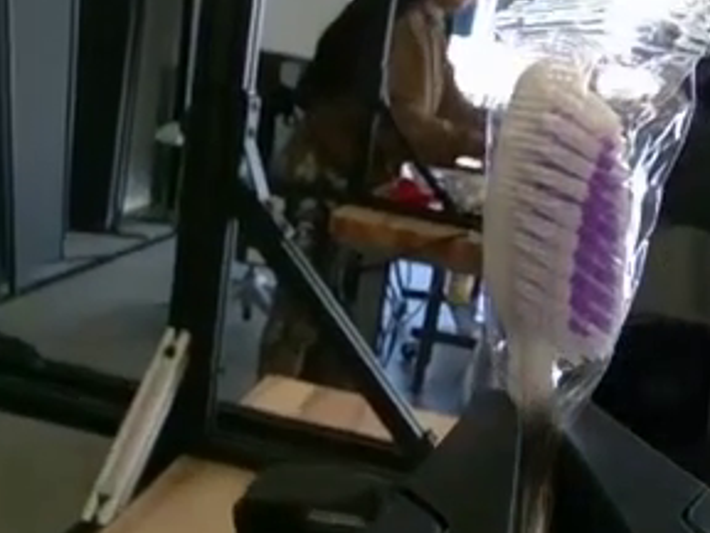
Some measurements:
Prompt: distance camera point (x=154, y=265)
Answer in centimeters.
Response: 392.2

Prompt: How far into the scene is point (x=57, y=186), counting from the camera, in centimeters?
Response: 357.6

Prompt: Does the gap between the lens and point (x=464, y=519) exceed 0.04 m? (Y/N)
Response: Y

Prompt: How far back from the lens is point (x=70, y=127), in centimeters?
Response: 360.3

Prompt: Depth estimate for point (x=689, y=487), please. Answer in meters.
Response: 0.072

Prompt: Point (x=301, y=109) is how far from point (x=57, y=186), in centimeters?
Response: 207.8

